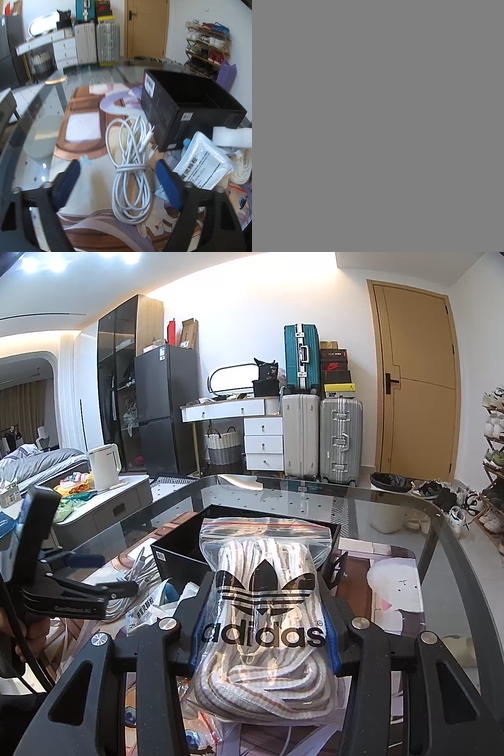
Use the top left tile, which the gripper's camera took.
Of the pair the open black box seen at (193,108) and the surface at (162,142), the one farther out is the surface at (162,142).
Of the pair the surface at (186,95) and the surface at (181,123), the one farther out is the surface at (186,95).
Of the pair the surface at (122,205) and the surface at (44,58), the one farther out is the surface at (44,58).
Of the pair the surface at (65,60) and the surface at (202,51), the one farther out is the surface at (65,60).
